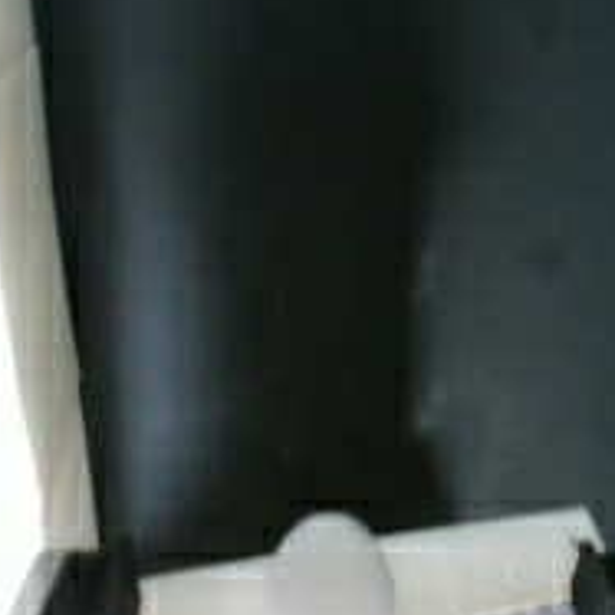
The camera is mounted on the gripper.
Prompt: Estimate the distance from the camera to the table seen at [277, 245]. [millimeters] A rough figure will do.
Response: 136 mm

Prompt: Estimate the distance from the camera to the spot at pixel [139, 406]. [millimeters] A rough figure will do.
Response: 146 mm

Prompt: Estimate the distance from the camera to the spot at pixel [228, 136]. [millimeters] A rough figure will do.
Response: 127 mm

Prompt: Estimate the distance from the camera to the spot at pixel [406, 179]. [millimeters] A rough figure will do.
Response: 134 mm

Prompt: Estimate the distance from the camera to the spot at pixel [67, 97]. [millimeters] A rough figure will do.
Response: 121 mm

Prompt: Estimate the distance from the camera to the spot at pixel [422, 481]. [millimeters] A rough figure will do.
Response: 163 mm

